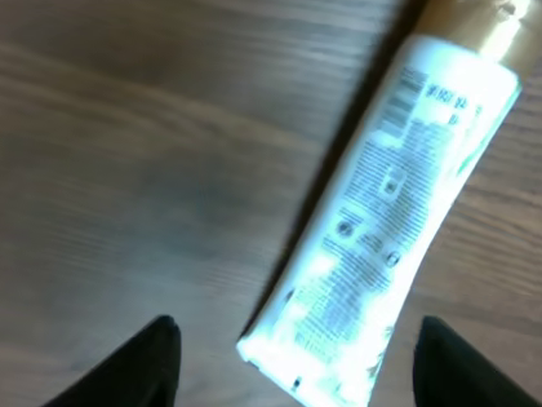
Tell me which way, left or right, the TCP should go for the gold cap.
Answer:
right
Measure how far the gold cap sits above or below the gripper's centerline in the wrist view.
Answer:
up by 6.3 cm
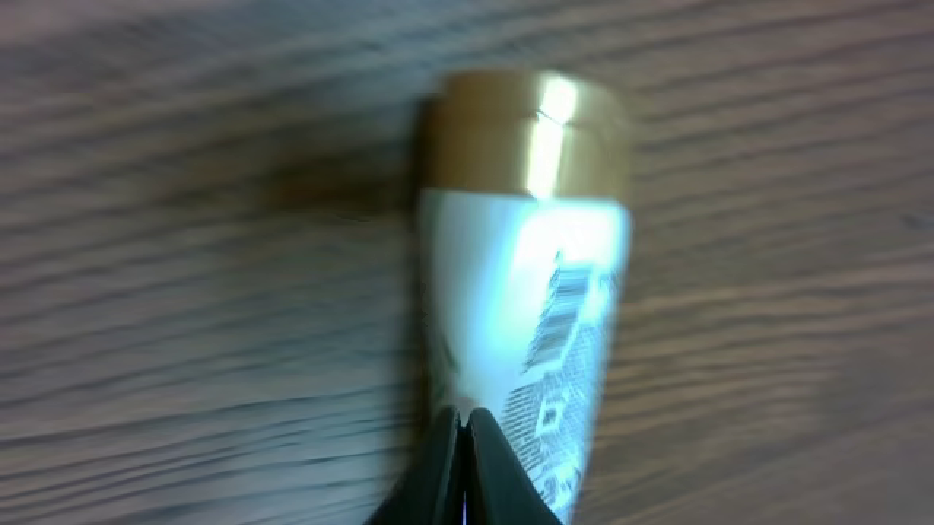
Tell me which way, left or right, the TCP should go for the gold cap.
Answer:
right
Measure how far the gold cap sits above or below the gripper's centerline in the wrist view.
Answer:
up by 5.7 cm
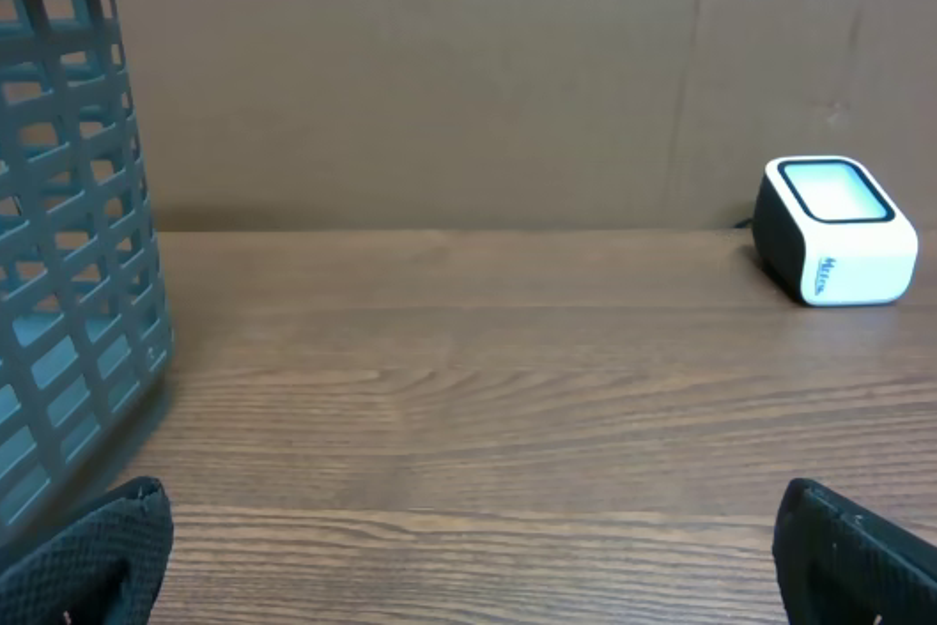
Tell me which way, left or right, the TCP should go for the large grey plastic basket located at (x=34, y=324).
Answer:
left
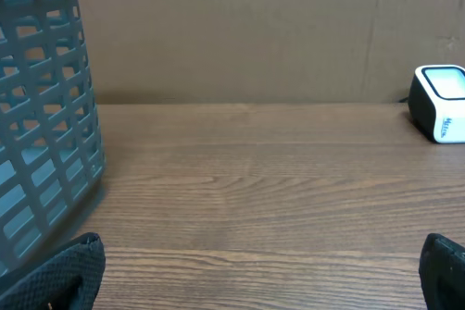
Tell me which way, left or right, the TCP should go for the large grey plastic basket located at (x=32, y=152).
Answer:
left
